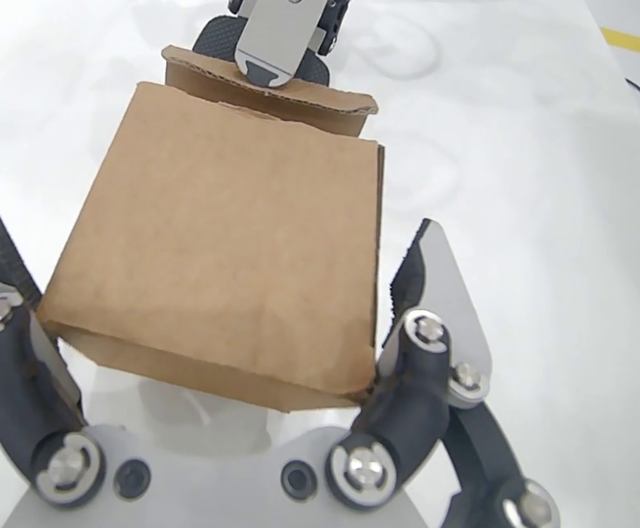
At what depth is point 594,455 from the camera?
0.21m

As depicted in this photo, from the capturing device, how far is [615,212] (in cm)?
27.6

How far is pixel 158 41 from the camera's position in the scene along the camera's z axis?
0.711 ft

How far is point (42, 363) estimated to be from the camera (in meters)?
0.07

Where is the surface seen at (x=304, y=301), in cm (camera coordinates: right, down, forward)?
(-0.4, 0.9, 10.0)

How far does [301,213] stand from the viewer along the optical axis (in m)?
0.11

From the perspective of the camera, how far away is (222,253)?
9.7 cm

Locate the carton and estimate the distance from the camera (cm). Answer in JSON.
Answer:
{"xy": [230, 257], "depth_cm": 9.7}

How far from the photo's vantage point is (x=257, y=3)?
11.3 cm

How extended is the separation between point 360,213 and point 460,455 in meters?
0.06

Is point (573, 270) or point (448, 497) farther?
point (573, 270)

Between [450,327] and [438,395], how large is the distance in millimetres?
20

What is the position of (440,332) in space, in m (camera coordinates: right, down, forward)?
(0.026, 0.014, 0.096)

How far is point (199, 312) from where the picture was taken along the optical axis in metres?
0.09

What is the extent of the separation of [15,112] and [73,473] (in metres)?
0.20

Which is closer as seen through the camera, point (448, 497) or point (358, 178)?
point (358, 178)

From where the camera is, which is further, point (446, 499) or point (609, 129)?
point (609, 129)

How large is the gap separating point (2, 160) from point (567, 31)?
44.3cm
